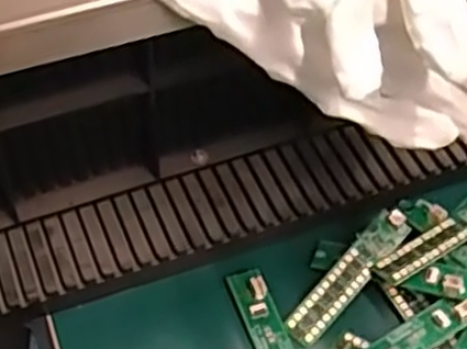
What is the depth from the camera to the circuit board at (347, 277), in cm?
40.2
